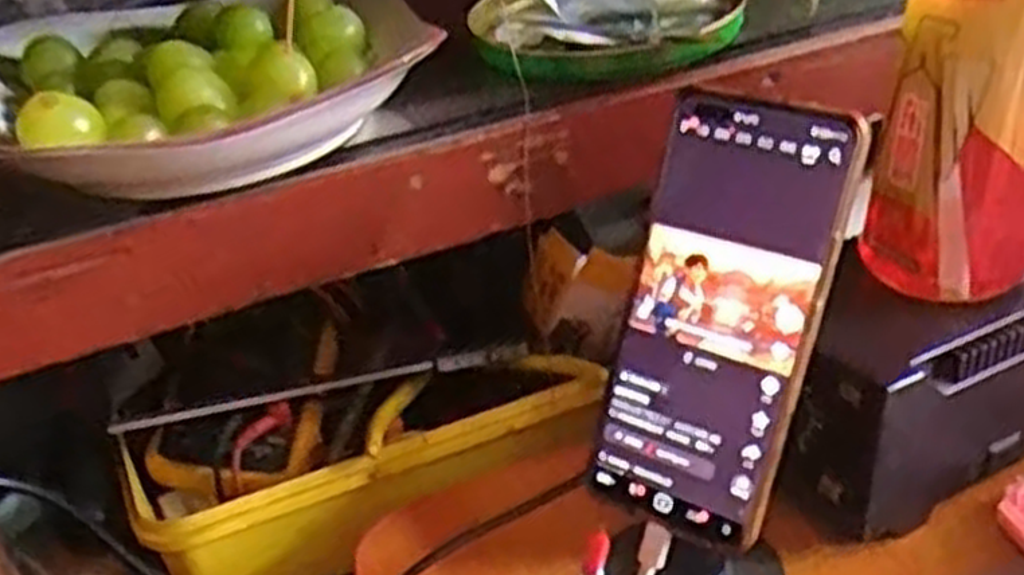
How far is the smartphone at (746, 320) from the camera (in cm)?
40.7
